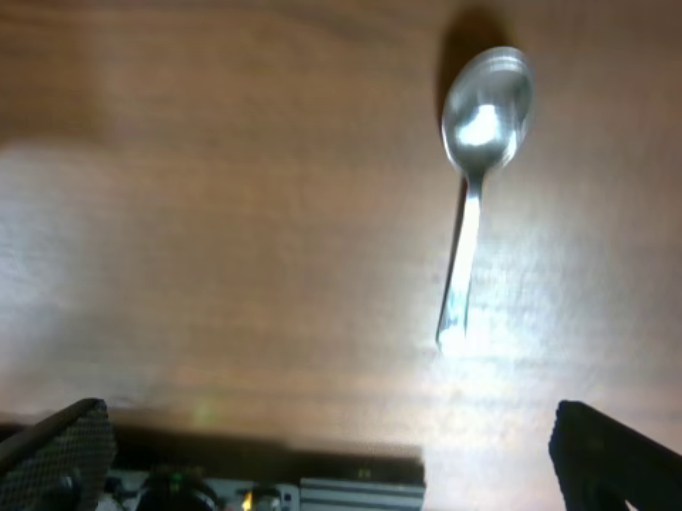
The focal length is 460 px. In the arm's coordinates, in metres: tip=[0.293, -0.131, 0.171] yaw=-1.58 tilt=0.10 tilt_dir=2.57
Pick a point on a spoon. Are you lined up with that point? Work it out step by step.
Spoon: pixel (490, 94)
Going straight down, the gripper lands at: (346, 156)
Error right in the picture: about 0.071 m
Error up in the picture: about 0.036 m
Picture right, in the arm's axes = (cos(yaw), sin(yaw)) = (cos(-1.58), sin(-1.58)) = (-0.009, -1.000)
Picture up, in the arm's axes = (-sin(yaw), cos(yaw)) = (1.000, -0.009)
Move = error right * picture right + error up * picture up = 0.071 * (-0.009, -1.000) + 0.036 * (1.000, -0.009) = (0.035, -0.071) m
Goal = tip + move = (0.293, -0.131) + (0.035, -0.071) = (0.328, -0.202) m
Distance to move = sqrt(0.035^2 + (-0.071)^2) = 0.079 m
Lined up (within 0.02 m)? 0.079 >= 0.02, so no
